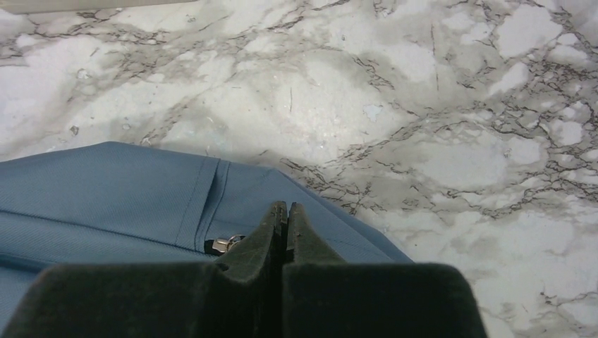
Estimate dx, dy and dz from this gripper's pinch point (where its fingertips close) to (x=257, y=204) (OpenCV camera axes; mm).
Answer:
(-27, 6, 82)

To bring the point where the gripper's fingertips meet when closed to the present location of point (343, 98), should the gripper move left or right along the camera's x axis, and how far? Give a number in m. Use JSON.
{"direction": "right", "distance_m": 0.041}

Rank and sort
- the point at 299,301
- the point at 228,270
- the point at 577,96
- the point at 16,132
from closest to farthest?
1. the point at 299,301
2. the point at 228,270
3. the point at 16,132
4. the point at 577,96

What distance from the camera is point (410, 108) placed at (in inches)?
10.17

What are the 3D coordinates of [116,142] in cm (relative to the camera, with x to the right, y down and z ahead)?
(-13.8, -2.1, 22.8)

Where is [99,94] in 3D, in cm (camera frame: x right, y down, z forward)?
(-16.2, -6.2, 24.4)

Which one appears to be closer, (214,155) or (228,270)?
(228,270)

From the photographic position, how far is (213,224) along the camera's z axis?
0.23 metres

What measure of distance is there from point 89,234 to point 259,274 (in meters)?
0.20

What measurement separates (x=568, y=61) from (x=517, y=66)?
4.6 centimetres

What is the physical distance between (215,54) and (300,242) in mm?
206

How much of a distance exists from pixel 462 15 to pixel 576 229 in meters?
0.21

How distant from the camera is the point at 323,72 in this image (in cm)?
25.3

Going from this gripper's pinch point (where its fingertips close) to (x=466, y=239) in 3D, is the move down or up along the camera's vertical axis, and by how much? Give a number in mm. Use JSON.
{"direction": "down", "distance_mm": 41}

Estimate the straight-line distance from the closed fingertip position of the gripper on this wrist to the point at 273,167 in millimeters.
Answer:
109

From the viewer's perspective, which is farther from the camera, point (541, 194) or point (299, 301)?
point (541, 194)

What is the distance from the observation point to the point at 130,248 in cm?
21.6

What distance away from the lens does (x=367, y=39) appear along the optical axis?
0.832 ft

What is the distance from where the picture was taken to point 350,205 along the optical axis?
26.0 cm

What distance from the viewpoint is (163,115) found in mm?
248

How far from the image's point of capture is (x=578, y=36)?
10.35 inches

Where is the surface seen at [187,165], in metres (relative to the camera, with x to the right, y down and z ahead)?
(-0.085, -0.004, 0.229)

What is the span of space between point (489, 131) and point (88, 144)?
1.103ft

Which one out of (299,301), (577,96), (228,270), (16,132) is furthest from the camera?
(577,96)

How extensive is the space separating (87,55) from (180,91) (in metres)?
0.08

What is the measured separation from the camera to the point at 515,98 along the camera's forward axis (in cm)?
26.3
